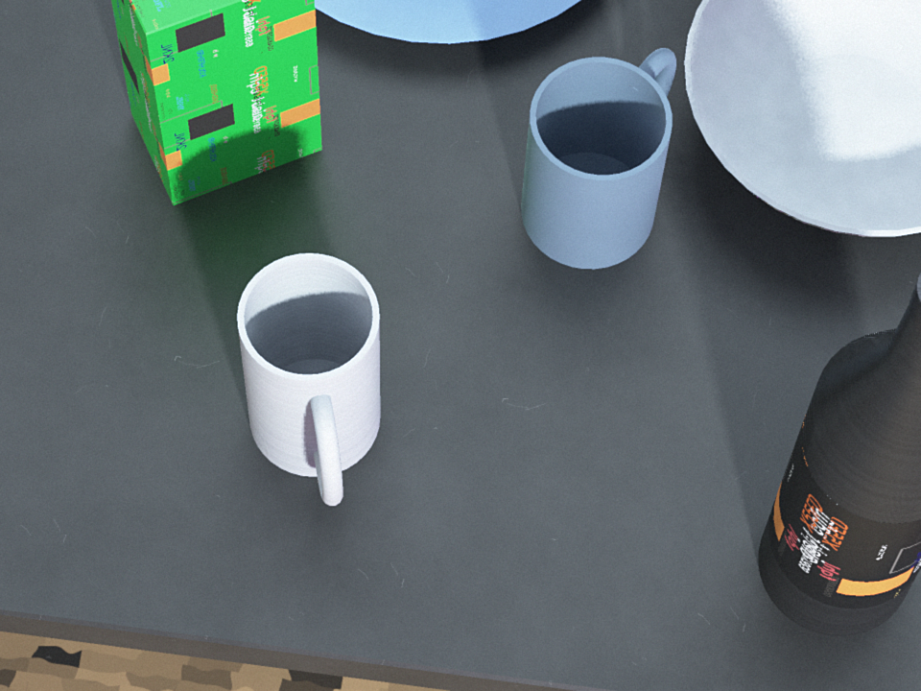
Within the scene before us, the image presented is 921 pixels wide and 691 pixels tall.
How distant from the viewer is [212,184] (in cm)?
134.6

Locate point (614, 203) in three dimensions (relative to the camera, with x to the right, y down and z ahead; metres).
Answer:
(0.076, -0.070, 1.276)

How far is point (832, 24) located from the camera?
1.397 m

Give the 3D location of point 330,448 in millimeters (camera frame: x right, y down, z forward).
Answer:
(-60, 48, 1190)

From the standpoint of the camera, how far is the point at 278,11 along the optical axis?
4.031ft

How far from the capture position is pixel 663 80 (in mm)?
1332

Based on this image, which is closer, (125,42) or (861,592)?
(861,592)

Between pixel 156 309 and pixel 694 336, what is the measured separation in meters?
0.277

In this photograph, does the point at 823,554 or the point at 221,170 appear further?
the point at 221,170

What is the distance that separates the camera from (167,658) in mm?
2074

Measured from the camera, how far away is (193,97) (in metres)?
1.263

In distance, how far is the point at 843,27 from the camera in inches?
55.01

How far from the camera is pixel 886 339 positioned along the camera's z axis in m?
1.066

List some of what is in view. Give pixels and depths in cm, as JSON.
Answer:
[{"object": "mug", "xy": [312, 337], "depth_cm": 128.4}]

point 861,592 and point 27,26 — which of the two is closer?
point 861,592

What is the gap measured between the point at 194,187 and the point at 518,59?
0.192 meters

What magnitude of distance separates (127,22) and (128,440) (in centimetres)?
20.9

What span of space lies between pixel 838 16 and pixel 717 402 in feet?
0.780
